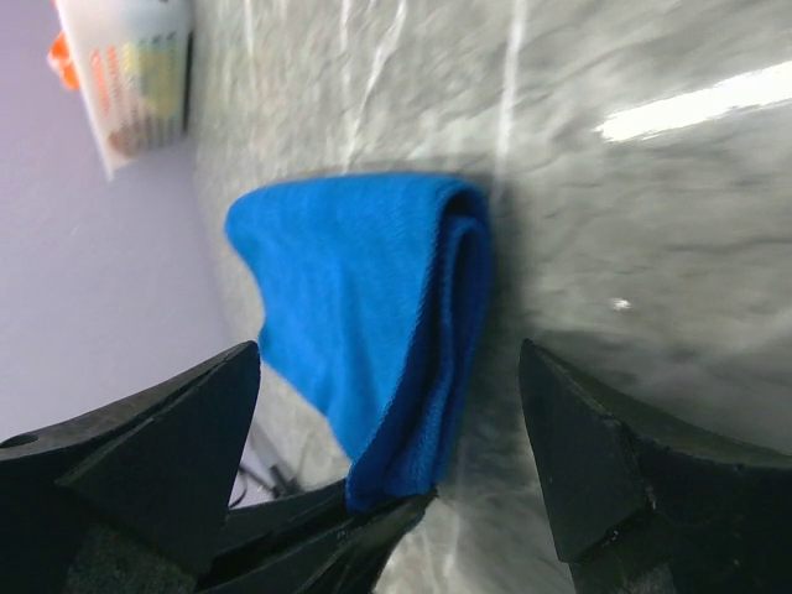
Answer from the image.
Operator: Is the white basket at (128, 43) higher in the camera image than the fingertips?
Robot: Yes.
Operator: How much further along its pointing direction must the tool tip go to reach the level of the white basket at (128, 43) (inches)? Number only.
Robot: 14.3
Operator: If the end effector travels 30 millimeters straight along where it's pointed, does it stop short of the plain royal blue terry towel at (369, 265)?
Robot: Yes.
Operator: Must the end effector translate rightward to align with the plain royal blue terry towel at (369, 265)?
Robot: No.
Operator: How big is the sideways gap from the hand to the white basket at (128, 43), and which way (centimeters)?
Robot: 24.6 to the left
